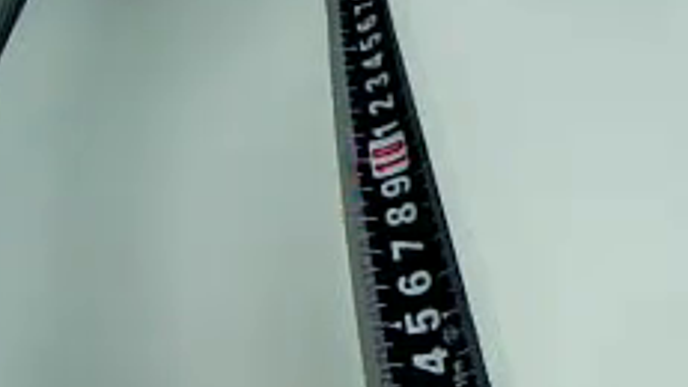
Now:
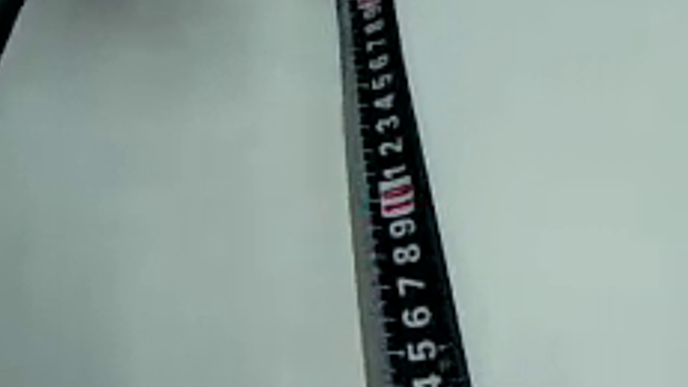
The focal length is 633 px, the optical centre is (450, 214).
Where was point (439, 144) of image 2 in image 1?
[439, 109]
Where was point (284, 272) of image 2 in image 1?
[270, 253]
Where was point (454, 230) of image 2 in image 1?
[456, 188]
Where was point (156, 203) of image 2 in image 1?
[138, 197]
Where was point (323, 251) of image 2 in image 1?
[312, 227]
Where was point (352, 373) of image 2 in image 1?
[347, 358]
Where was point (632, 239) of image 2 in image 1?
[665, 183]
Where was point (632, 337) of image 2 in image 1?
[675, 292]
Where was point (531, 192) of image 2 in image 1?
[544, 142]
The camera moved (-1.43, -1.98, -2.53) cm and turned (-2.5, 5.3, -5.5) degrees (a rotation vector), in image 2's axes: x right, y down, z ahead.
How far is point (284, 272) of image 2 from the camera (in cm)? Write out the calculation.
In image 1: (270, 253)
Lens distortion: small
Without the rotation = (270, 253) rotated by (2.5, -5.3, 5.5) degrees = (203, 205)
Disparity in x = 203 - 284 = -81 px
Pixels from centre = 203 - 450 = -247 px
Depth = (focal length * move right - pixels from centre * move ahead) / disparity = (633 * (-1.43) - (-247) * (-2.53)) / (-81) = (-905.19 - 624.91) / (-81) = -1530.1 / (-81) = 18.9 cm
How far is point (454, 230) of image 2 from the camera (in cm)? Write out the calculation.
In image 1: (456, 188)
Lens distortion: small
Without the rotation = (456, 188) rotated by (2.5, -5.3, 5.5) degrees = (401, 158)
Disparity in y = 158 - 230 = -72 px
Pixels from centre = 158 - 214 = -56 px
Depth = (focal length * move down - pixels from centre * move ahead) / disparity = (633 * (-1.98) - (-56) * (-2.53)) / (-72) = (-1253.34 - 141.68) / (-72) = -1395.02 / (-72) = 19.4 cm
